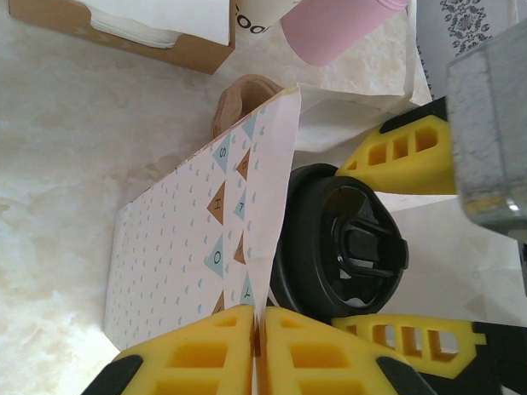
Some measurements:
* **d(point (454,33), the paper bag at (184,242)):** 792 mm
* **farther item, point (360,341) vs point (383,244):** point (383,244)
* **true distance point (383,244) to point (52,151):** 293 mm
